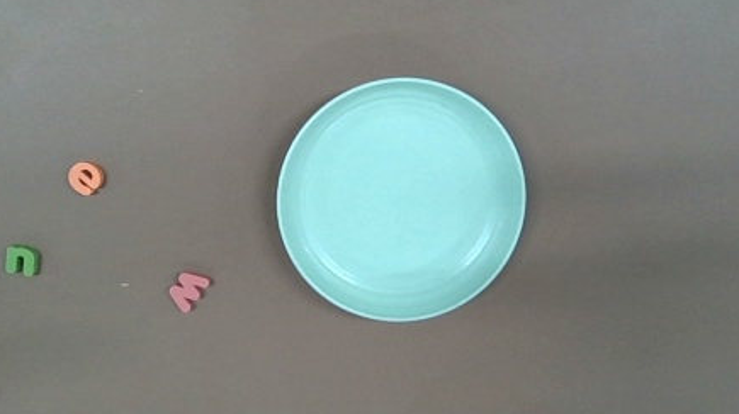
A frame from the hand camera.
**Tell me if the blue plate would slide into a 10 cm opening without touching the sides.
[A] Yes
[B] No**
[B] No

